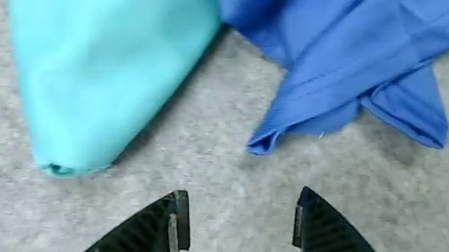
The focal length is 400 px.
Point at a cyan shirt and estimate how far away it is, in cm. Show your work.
Position in the image: (101, 44)
Endpoints: (14, 52), (202, 52)
Span in pixels = 202 - 14 = 188 px
True span ≈ 8.2 cm
Depth = focal length * true span / span in pixels = 400 * 8.2 / 188 = 17.4 cm
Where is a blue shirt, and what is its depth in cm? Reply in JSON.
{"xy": [347, 26], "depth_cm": 17.5}
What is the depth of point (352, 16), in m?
0.175
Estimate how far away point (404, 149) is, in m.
0.211
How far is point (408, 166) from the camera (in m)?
0.212
